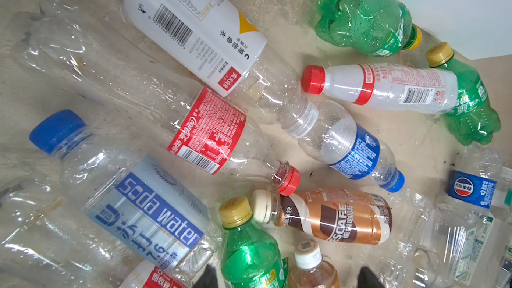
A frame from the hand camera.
Taking the white-labelled bottle near <387, 86> as the fixed target, in which direction, right or left, must the green bottle near <255, 270> travel within the frame?
right
Pretend the robot grabs the green bottle near <255, 270> and brings it to the blue label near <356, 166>. Does the gripper carry it left or right in the frame?
right
Starting from the blue label, which way in the image do you go to reach the green bottle near <255, 270>: up or down?
down
If someone slid the green bottle near <255, 270> over to the white-labelled bottle near <387, 86>, would it travel up or down in the frame?
up
